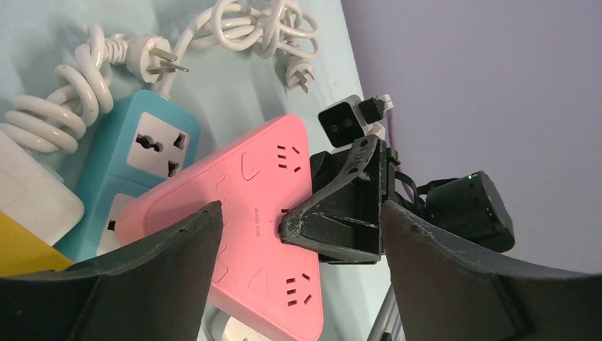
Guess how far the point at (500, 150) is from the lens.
~52.3 cm.

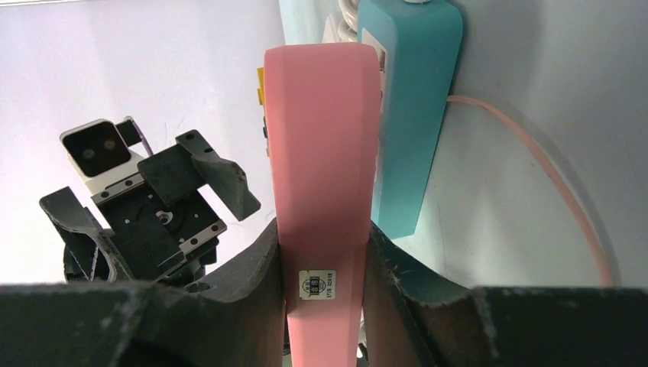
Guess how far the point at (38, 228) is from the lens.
~82.4 cm.

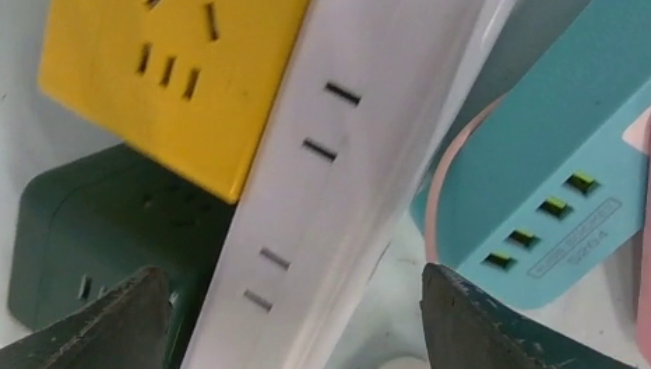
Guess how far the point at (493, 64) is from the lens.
~19.3 cm.

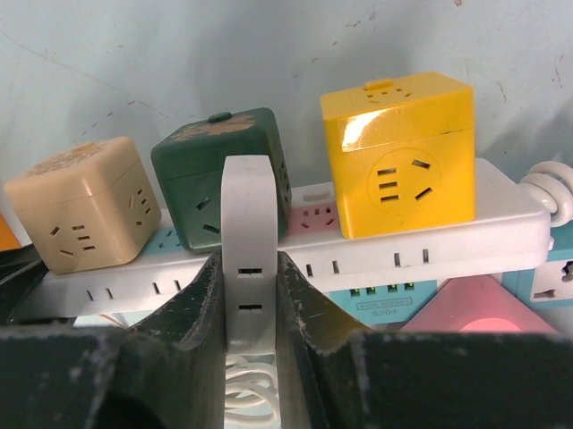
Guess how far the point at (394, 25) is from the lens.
~23.7 cm.

